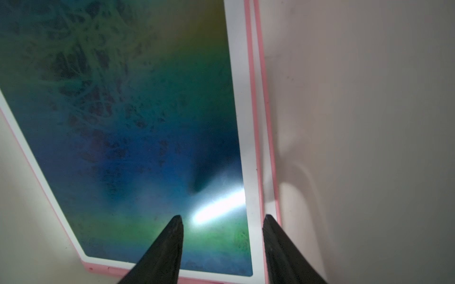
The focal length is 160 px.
Along its own axes, the gripper should go toward the tablet near 128,102 by 2.3 inches left and 2.5 inches up.
Ignoring sideways offset, the tablet near 128,102 is ahead of the fingertips along the gripper's axis by 1.2 inches.
